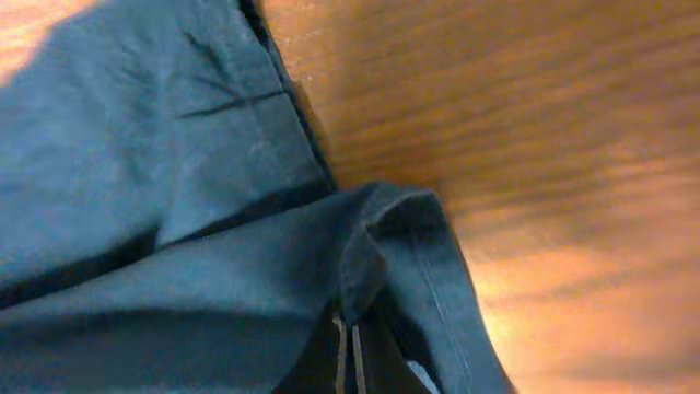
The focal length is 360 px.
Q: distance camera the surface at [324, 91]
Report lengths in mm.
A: Around 126 mm.
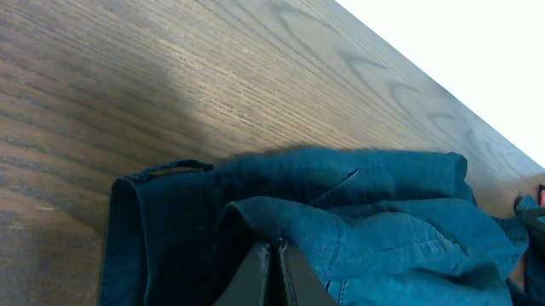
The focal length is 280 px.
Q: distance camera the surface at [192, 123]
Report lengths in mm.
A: Around 194 mm.
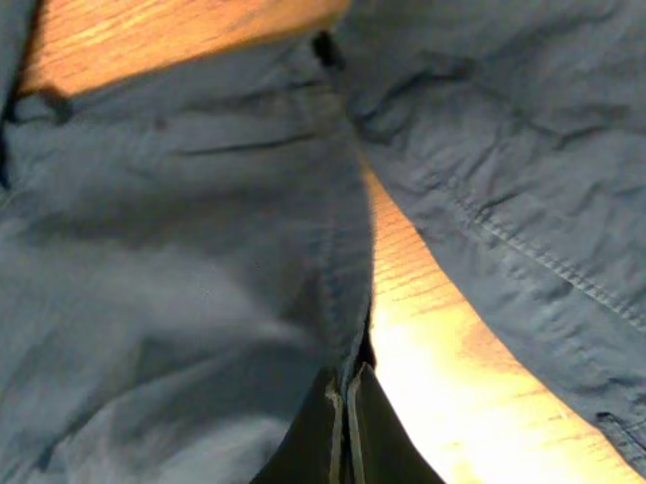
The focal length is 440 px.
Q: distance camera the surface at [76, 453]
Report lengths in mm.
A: Around 305 mm.
